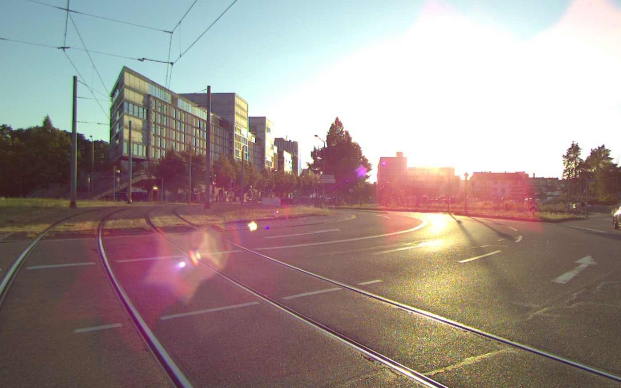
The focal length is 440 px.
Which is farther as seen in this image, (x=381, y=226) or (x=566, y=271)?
(x=381, y=226)

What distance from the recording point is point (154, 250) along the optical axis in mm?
9151

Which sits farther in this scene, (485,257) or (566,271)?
(485,257)

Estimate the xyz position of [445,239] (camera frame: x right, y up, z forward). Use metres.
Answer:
(3.84, -1.24, 12.34)

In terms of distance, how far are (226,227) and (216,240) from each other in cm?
313

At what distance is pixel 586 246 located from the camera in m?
11.7

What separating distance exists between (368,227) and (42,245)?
9.84 m

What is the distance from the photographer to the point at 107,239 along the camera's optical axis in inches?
416

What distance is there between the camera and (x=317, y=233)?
13083 millimetres

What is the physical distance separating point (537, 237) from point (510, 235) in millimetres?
777

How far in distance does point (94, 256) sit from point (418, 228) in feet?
35.2

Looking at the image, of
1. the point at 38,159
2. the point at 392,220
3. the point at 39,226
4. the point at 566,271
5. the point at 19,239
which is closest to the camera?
the point at 566,271

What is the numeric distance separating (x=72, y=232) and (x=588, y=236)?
16.1 meters

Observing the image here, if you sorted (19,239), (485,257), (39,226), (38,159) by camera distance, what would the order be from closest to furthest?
(485,257), (19,239), (39,226), (38,159)

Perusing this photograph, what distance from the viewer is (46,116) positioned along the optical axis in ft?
222

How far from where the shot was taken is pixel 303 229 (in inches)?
555

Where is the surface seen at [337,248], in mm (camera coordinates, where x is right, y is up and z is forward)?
(640, -1212, 10103)

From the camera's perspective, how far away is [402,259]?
28.2ft

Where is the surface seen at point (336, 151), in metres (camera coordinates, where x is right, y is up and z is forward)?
(4.46, 6.89, 73.80)

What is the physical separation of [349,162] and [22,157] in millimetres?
49325

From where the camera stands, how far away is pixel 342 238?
12059 mm

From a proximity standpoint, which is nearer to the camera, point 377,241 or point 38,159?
point 377,241

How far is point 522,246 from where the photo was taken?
1143cm
